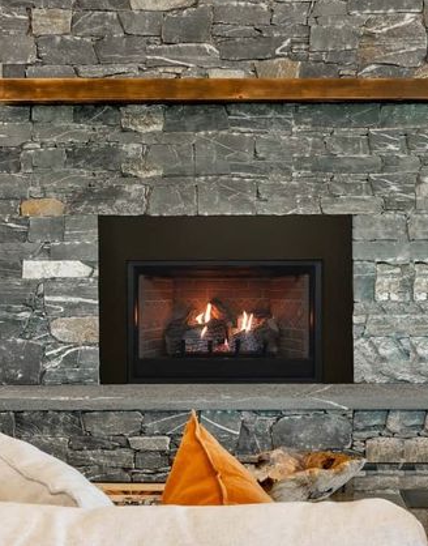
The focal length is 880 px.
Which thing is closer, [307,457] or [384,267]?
[307,457]

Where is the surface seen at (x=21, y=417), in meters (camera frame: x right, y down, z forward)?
(-0.76, 0.57, 3.59)

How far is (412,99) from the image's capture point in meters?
3.48

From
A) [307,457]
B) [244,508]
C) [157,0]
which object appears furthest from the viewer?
[157,0]

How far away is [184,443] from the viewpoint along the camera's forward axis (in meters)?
1.31

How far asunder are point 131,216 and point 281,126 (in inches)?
28.7

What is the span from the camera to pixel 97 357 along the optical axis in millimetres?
3732

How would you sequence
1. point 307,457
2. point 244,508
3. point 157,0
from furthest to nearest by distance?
point 157,0 → point 307,457 → point 244,508

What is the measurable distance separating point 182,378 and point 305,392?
1.76 feet

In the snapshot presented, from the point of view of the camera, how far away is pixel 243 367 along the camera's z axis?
149 inches

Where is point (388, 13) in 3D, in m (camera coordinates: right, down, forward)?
(0.72, -1.06, 3.51)

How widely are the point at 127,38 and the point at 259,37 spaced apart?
54 centimetres

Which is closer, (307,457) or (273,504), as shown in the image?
(273,504)

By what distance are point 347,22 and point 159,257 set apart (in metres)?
1.25

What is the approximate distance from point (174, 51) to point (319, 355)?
1.41 m

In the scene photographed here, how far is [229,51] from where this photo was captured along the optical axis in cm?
354

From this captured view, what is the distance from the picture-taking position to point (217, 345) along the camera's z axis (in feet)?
12.5

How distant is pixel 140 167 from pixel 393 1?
4.10 ft

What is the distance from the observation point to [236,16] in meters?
3.52

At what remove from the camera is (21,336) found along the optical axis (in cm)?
373

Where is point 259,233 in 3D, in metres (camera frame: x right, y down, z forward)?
(0.19, -0.17, 3.70)

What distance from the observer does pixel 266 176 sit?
3.62 metres

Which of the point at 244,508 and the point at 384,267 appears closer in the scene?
the point at 244,508
